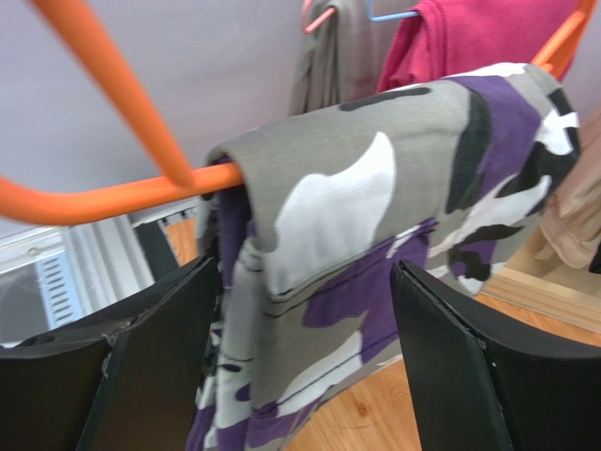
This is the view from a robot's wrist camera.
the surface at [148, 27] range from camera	18in
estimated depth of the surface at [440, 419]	4in
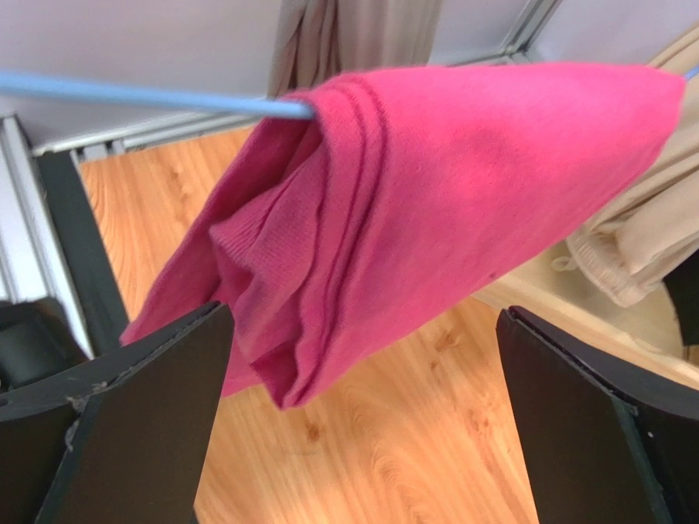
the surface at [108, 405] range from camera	3in
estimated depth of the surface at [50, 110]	21in
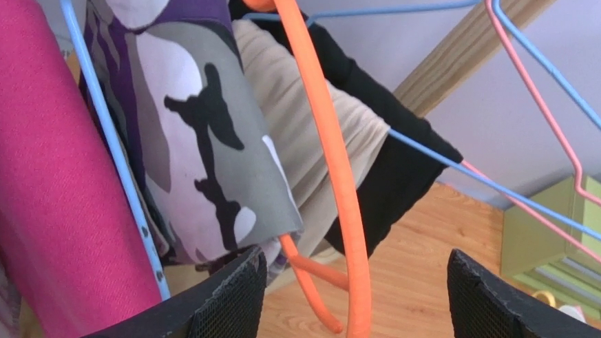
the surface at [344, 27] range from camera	24in
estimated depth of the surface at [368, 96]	15in
